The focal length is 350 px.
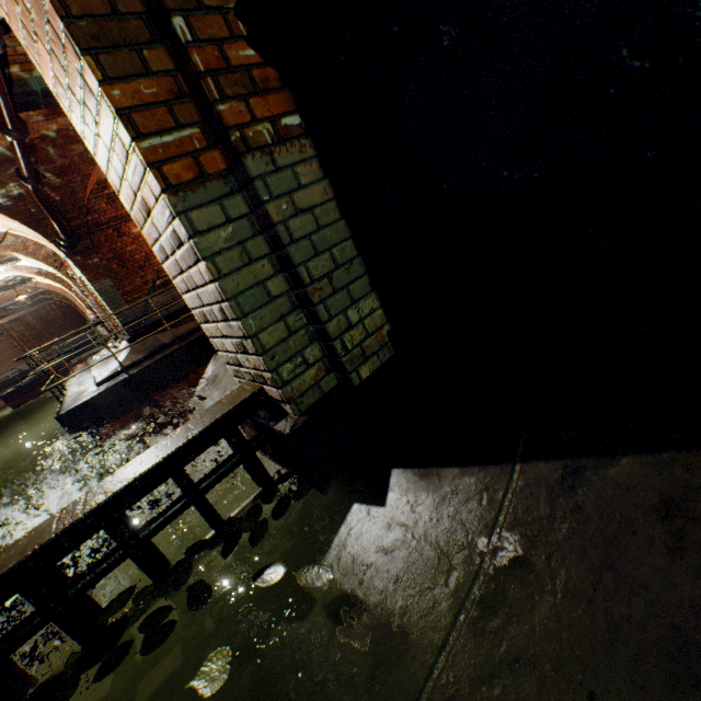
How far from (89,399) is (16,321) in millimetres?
27731

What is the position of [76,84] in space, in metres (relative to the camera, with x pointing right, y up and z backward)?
(-1.08, 1.04, -1.38)

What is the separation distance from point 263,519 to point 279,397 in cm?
58

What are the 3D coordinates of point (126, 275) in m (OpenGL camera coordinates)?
(-6.17, 2.07, -9.66)

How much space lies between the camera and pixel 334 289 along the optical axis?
64.6 inches

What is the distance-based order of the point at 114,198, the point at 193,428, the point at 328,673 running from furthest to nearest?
the point at 114,198 → the point at 193,428 → the point at 328,673

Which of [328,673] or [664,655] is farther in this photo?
[328,673]

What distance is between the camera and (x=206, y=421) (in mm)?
1734

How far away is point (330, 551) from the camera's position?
146cm

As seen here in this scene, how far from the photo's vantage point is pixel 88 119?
4.91 feet

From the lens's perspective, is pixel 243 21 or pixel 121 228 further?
pixel 121 228

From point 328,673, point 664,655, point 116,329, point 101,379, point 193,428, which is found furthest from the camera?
point 116,329

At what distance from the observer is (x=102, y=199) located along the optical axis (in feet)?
30.5

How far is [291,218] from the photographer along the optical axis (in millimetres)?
1497

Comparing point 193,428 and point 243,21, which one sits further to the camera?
point 193,428

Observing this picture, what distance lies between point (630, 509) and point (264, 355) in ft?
4.56

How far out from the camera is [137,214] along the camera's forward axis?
68.6 inches

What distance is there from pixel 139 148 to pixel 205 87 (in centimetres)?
33

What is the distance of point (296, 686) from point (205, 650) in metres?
0.63

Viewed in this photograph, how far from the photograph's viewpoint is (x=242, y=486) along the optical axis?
2168 mm

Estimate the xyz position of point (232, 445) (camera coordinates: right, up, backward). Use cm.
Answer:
(-62, -50, -184)

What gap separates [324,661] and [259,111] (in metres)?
1.99

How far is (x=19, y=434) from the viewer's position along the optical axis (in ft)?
107
